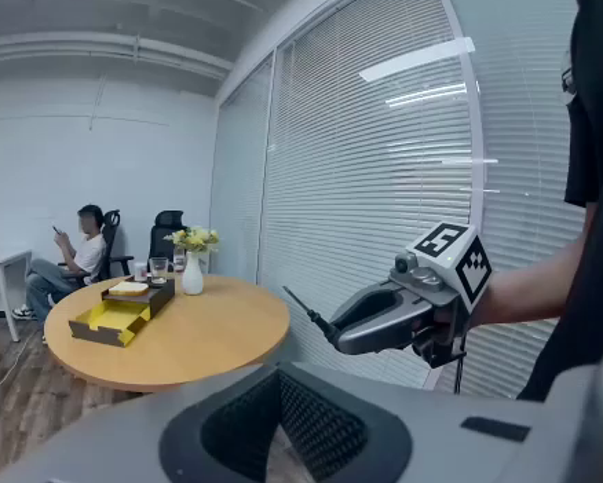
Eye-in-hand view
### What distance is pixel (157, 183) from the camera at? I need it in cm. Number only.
187.6

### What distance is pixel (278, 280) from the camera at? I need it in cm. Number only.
117.0

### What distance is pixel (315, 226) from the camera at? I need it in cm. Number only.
96.8

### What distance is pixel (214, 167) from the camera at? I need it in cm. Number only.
209.3

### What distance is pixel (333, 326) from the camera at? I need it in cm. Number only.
20.4

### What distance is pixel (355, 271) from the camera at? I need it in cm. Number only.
80.3

